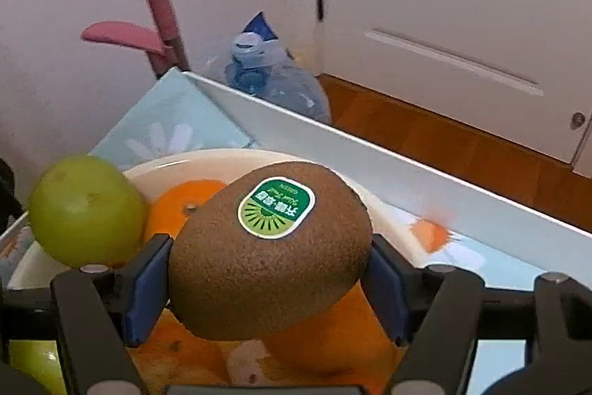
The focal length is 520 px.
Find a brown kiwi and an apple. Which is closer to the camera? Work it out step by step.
Brown kiwi: at (266, 257), depth ≈ 11.8 cm
Apple: at (85, 209), depth ≈ 20.6 cm
Comparison: 11.8 < 20.6
Answer: brown kiwi
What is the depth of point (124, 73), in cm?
94.6
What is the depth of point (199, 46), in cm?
111.0
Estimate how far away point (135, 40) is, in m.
0.49
